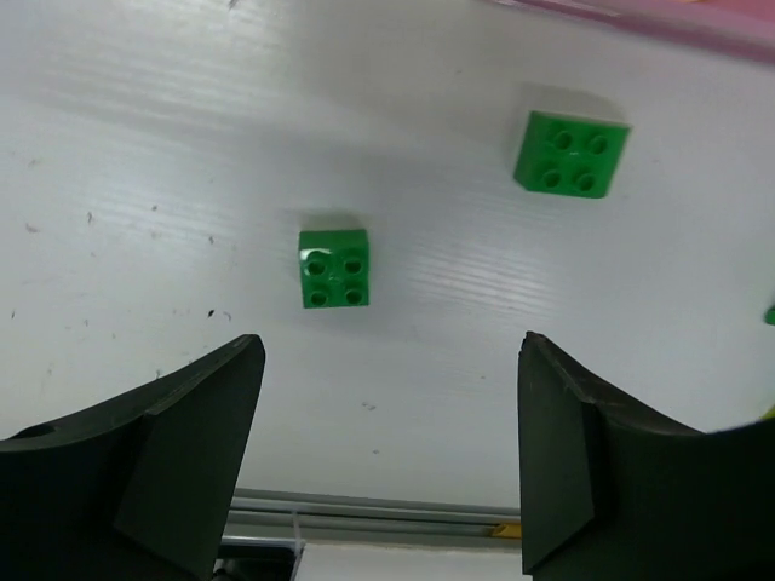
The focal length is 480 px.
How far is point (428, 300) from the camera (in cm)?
25.2
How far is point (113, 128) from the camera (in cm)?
19.2
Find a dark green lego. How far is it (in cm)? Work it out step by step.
Location: (332, 254)
Edge pixels: (334, 230), (334, 306)
Span in the image = 306 − 230 = 76 px
True span ≈ 3.5 cm
Depth = focal length × true span ÷ span in the image = 480 × 3.5 ÷ 76 = 22.1 cm
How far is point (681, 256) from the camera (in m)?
0.257
